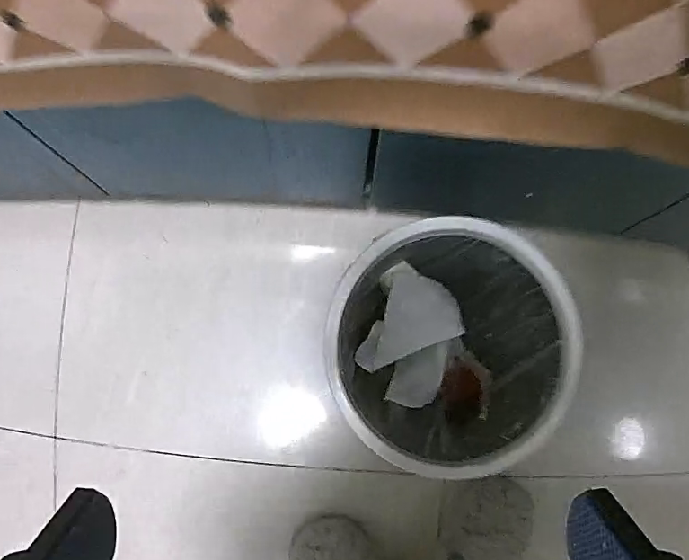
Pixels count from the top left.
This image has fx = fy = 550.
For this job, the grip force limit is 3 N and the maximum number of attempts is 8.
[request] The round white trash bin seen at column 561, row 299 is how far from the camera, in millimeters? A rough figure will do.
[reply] 485
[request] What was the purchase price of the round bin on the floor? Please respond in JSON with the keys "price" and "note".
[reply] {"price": null, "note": "The purchase price cannot be determined from the photo."}
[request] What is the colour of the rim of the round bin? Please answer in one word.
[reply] White
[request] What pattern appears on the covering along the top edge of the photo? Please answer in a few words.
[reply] A diamond checkered pattern
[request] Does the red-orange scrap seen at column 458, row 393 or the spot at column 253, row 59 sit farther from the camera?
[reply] red-orange scrap seen at column 458, row 393
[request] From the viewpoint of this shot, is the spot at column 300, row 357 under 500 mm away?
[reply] no
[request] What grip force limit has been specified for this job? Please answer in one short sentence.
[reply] The grip force limit is 3 N.
